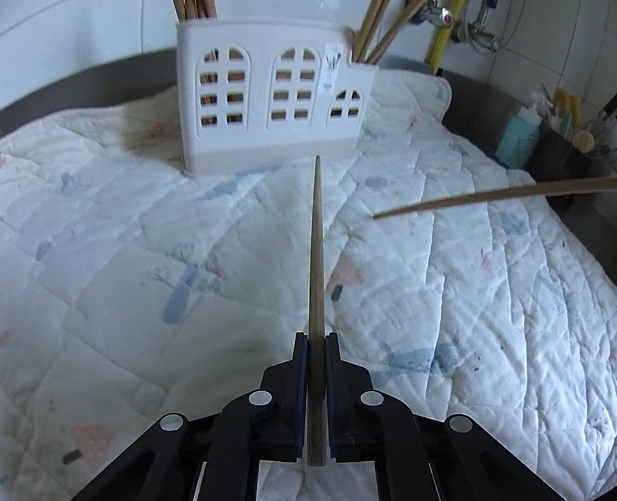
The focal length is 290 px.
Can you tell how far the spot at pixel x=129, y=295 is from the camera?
That's 150mm.
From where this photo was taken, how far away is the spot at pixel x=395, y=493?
Somewhere near 42mm.
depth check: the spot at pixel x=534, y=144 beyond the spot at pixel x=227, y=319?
yes
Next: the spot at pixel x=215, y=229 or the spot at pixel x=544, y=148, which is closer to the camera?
The spot at pixel x=215, y=229 is closer.
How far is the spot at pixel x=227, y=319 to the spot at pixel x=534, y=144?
They're about 554mm apart.
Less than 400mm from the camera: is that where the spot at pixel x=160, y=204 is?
yes
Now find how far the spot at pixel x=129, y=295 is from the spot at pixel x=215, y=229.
About 77mm apart.
